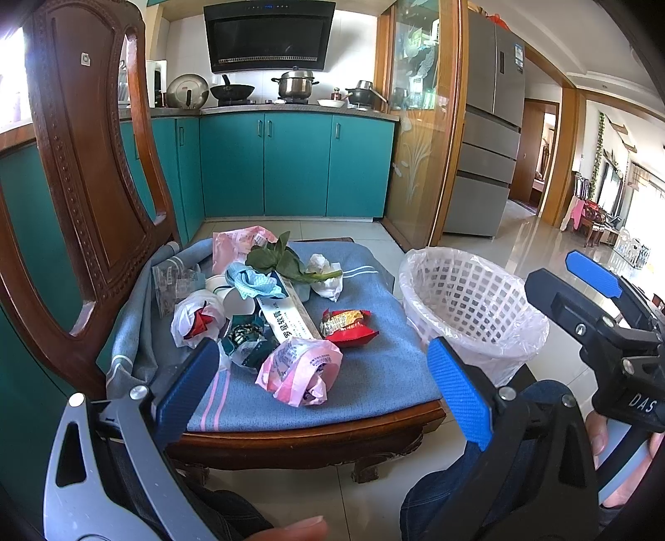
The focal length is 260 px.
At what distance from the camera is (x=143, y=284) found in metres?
0.290

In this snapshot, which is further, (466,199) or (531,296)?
(466,199)

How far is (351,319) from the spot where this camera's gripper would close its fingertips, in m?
0.200

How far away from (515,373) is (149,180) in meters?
0.712

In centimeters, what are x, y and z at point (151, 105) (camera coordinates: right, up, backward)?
(-75.9, 72.0, -77.2)

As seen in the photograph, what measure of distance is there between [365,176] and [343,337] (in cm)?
153.7

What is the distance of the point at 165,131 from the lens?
2.877 feet

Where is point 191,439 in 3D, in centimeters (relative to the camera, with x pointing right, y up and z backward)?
(-13.3, -17.6, -19.4)

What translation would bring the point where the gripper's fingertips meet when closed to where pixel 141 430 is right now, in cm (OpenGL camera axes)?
(-4.9, -0.9, 8.5)

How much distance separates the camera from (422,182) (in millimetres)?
1248

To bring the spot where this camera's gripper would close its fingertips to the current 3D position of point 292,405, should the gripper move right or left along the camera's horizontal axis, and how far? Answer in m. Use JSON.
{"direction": "left", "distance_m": 0.027}

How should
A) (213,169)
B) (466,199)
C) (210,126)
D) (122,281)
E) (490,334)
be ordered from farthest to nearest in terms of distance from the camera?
(466,199), (213,169), (210,126), (490,334), (122,281)

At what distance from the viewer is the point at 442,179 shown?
1052mm

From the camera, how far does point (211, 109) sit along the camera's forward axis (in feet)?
4.065

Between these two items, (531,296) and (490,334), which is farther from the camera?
(490,334)

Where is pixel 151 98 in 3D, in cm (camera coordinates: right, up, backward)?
(-75.3, 74.7, -75.1)

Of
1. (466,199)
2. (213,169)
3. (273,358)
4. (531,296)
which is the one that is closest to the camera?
(531,296)

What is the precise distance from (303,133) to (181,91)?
94.0 centimetres

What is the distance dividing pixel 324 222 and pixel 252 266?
4.787 ft

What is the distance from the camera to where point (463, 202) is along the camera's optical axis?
162.3 centimetres

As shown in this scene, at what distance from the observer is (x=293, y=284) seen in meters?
0.366

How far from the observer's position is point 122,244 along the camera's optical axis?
0.928 ft

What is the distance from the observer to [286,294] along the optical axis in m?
0.325

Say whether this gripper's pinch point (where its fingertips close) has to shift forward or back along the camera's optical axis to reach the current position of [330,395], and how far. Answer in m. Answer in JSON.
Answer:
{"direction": "forward", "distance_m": 0.117}

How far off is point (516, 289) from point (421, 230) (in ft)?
3.104

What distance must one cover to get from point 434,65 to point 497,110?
733 millimetres

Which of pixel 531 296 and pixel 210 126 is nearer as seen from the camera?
pixel 531 296
